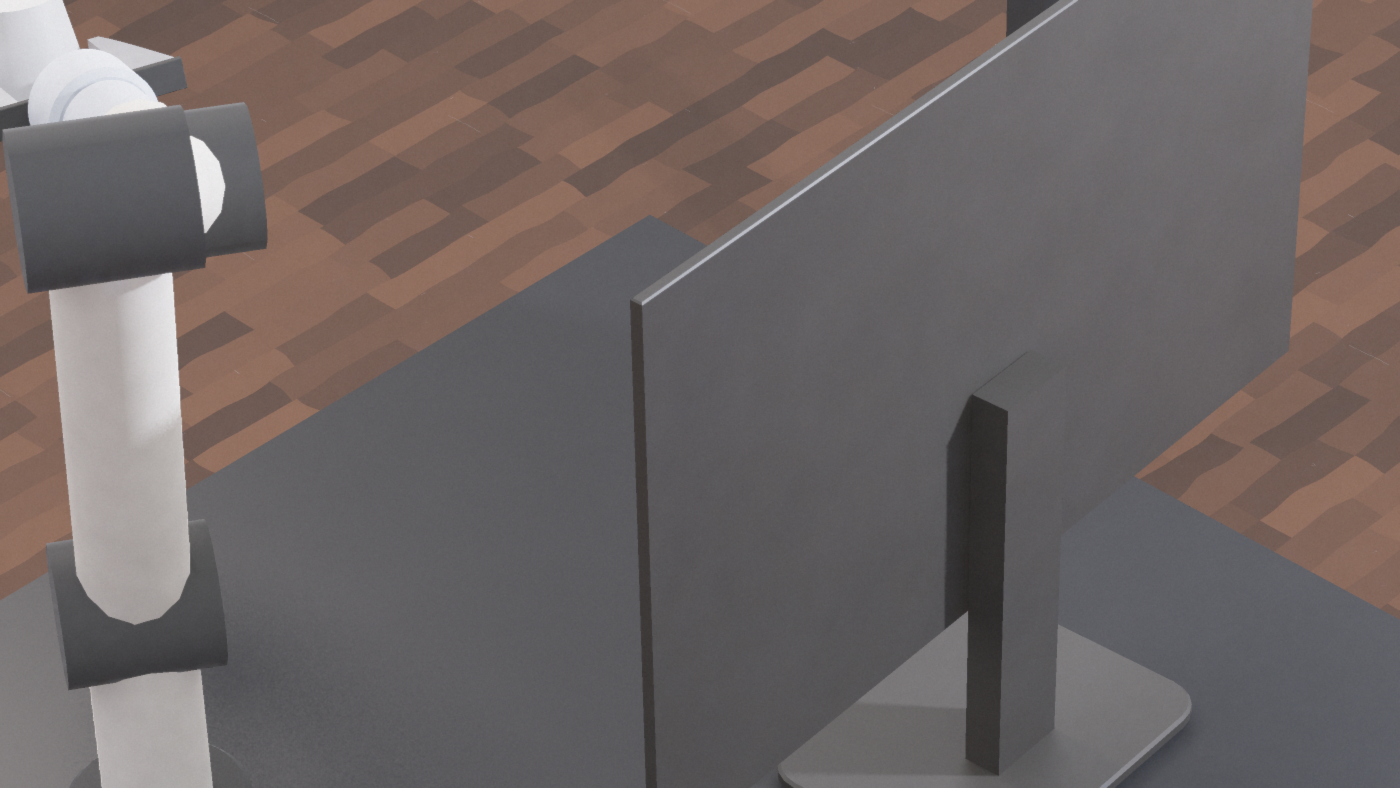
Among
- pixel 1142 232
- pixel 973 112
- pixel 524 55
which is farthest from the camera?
pixel 524 55

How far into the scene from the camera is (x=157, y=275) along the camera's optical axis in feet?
8.040

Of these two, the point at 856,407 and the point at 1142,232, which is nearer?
the point at 856,407

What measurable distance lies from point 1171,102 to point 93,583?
2.200 feet

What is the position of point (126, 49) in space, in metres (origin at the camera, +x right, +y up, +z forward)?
(-0.349, 0.210, 2.918)

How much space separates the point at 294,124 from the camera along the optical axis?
4543 millimetres

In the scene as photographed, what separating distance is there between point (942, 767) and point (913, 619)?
0.143 m

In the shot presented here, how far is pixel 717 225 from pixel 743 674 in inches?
71.09

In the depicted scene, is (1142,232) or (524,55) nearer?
(1142,232)

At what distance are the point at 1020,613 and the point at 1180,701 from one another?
6.34 inches

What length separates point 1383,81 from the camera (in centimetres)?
456.9

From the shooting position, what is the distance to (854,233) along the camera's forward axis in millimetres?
2531

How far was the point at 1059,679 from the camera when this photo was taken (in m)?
2.911

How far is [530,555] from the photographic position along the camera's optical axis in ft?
9.952

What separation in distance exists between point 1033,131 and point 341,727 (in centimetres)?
59.2

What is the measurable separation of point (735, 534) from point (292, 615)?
51.9 cm

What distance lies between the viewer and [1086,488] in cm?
284.7

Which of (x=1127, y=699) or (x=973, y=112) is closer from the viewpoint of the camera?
(x=973, y=112)

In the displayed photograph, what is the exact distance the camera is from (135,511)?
8.512ft

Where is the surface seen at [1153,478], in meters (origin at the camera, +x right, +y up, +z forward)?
(0.386, -0.072, 4.080)

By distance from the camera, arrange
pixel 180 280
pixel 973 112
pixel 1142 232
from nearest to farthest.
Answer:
1. pixel 973 112
2. pixel 1142 232
3. pixel 180 280

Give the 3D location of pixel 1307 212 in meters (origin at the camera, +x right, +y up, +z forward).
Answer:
(0.557, 0.166, 4.395)

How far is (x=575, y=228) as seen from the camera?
14.420 ft
